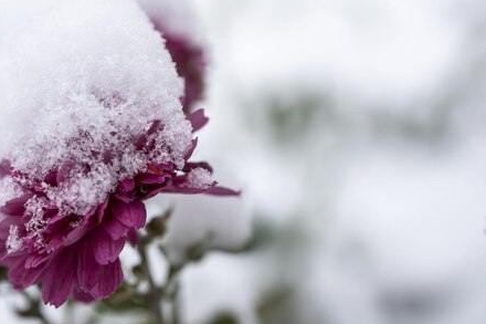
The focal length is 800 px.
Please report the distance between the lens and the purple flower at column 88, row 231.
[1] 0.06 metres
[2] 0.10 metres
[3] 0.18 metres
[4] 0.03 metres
3

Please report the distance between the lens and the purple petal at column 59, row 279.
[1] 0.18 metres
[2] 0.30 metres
1

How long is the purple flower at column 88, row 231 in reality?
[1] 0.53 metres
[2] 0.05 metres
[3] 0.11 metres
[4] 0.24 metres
2

